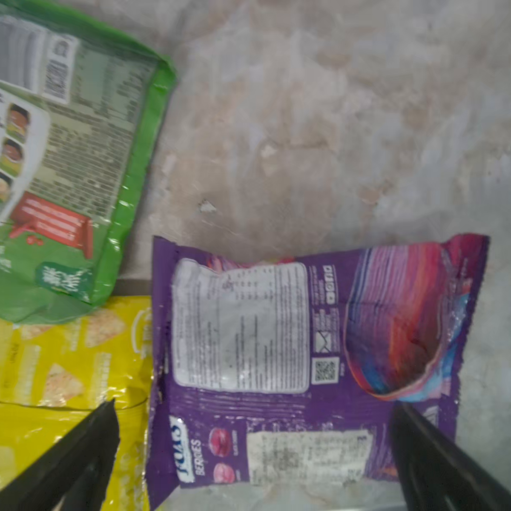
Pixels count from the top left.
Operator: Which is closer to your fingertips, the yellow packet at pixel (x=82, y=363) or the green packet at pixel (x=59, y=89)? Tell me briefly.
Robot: I'd say the yellow packet.
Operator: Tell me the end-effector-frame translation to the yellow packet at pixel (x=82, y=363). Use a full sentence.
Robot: Move the gripper 8.5 centimeters to the left, 2.3 centimeters down and 4.6 centimeters forward.
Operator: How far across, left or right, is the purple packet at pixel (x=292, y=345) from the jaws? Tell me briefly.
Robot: From here, 1.7 centimeters to the right.
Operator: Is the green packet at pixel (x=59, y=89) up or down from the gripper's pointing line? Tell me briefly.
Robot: You'd move up.
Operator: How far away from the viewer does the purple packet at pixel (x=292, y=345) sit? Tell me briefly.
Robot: 12.4 centimeters, roughly.
